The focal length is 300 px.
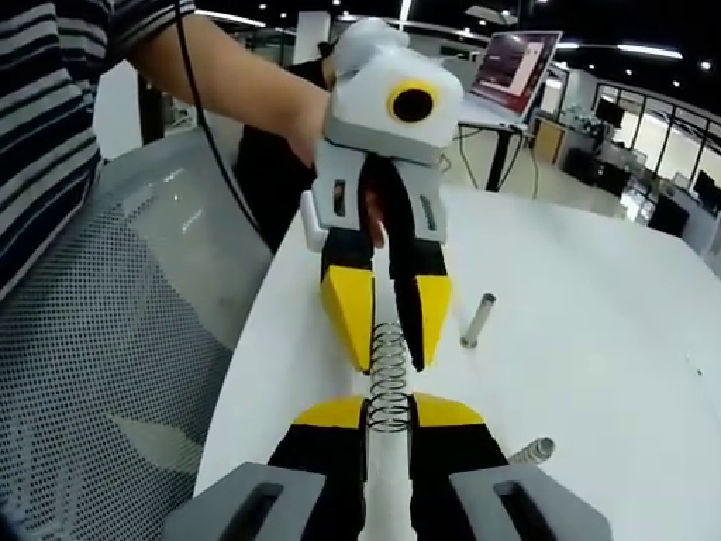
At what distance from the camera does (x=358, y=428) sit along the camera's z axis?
8.5cm

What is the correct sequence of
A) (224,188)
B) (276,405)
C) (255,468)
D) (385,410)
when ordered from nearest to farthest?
(255,468) → (385,410) → (276,405) → (224,188)

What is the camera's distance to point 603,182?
11.914 feet

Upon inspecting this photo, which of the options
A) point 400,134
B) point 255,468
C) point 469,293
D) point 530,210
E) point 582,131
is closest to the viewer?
point 255,468

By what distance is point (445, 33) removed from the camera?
4331 mm

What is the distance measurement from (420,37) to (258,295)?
639.4 cm

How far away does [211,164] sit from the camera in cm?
26.6

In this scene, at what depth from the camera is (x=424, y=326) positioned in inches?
5.52

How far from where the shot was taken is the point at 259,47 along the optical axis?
4541 millimetres

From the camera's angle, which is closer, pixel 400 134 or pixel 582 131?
pixel 400 134

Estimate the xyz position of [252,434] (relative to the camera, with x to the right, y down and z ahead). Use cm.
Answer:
(-7.8, 11.6, 17.9)

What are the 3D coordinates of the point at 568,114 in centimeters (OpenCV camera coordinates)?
(366.8, -280.4, 383.6)

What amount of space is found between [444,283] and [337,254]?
58 mm

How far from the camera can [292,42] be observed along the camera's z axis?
457.2 centimetres

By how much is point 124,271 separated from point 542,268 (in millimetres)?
475

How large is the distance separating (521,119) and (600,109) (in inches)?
189.84

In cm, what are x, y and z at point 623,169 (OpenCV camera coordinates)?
(440.5, -171.2, 335.3)

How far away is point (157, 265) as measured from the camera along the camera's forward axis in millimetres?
203

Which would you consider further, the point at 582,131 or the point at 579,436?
the point at 582,131

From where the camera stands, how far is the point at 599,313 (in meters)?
0.292

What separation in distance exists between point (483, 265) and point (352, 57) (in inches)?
11.67

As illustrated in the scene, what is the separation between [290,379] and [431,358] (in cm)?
12.9
